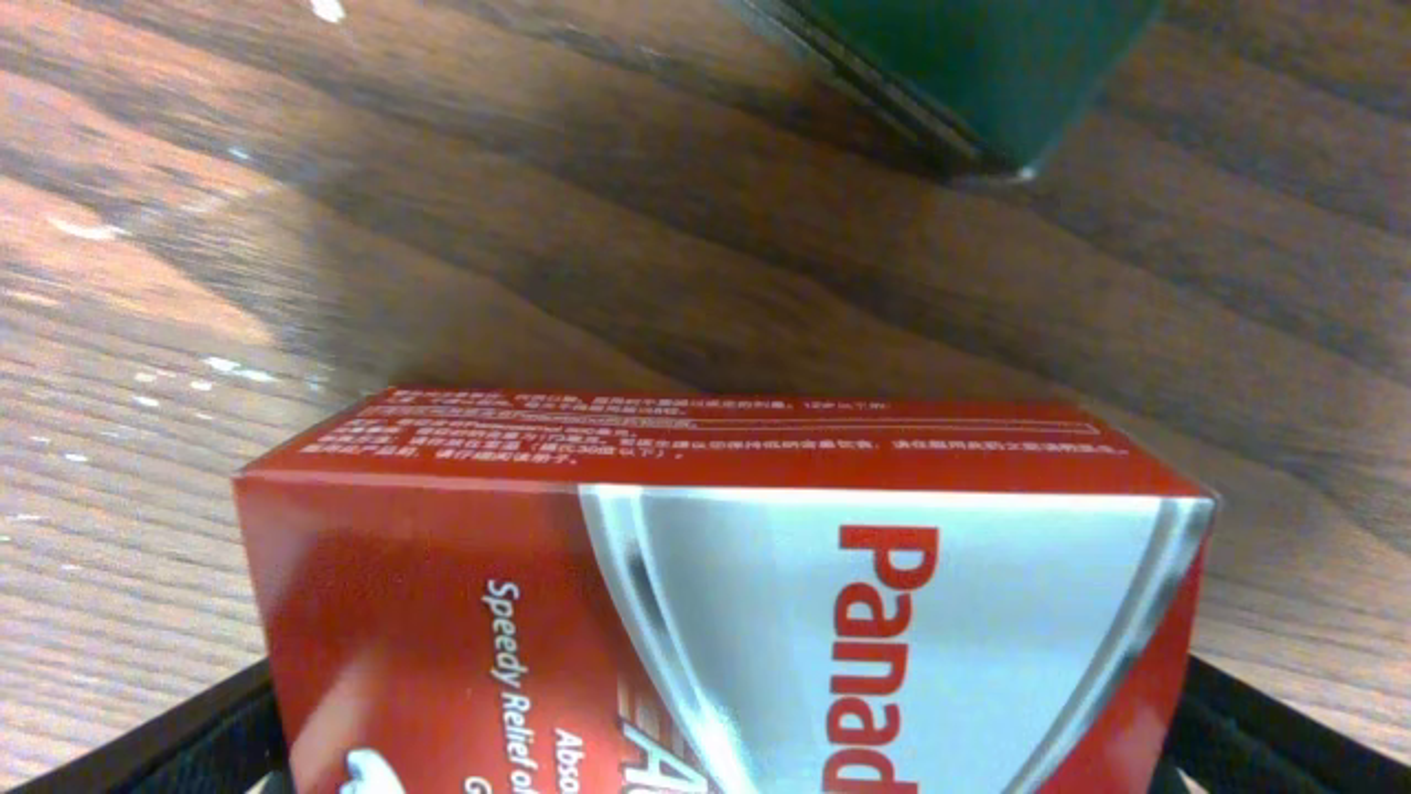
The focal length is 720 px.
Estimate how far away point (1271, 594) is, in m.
0.092
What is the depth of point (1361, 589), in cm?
9.1
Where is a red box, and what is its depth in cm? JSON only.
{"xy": [629, 594], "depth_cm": 6.4}
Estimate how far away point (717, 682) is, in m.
0.066
